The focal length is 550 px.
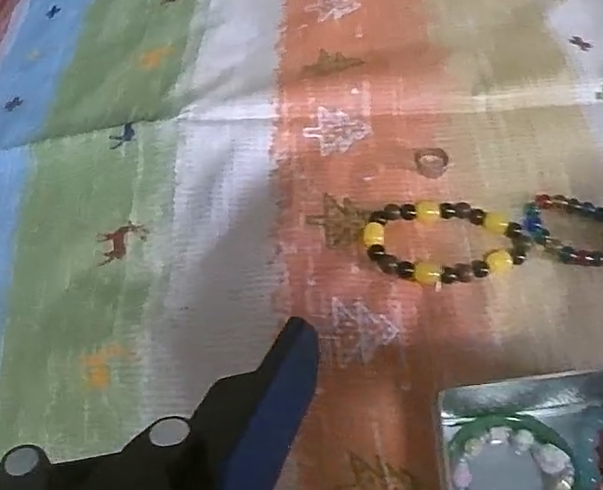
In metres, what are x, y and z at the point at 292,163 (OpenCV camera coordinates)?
(-0.006, -0.050, 0.335)

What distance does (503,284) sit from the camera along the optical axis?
284 mm

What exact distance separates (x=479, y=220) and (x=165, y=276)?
7.26 inches

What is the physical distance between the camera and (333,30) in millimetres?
391

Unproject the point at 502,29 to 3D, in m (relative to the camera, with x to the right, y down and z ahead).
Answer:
(0.148, -0.165, 0.372)

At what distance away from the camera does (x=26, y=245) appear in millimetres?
334

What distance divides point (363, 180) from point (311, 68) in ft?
0.337

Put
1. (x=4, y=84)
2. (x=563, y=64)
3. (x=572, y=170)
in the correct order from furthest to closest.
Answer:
1. (x=4, y=84)
2. (x=563, y=64)
3. (x=572, y=170)

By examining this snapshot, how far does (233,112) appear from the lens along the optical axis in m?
0.357

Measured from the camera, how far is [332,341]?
27.6cm

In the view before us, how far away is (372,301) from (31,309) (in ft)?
0.689

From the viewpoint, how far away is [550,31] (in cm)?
36.5

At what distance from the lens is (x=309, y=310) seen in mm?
285

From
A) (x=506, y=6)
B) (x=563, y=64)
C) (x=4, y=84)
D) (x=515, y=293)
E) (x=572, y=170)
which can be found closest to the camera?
(x=515, y=293)

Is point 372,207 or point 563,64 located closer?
point 372,207

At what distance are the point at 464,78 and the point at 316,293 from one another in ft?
0.608

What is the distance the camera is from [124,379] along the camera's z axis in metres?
0.281

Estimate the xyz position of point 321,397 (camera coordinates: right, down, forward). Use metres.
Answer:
(0.007, 0.074, 0.262)

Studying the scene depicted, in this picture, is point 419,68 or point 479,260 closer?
point 479,260

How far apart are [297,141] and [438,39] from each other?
0.449ft

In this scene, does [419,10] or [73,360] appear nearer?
[73,360]

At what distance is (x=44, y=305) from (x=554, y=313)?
300 millimetres

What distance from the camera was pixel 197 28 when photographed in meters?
0.410
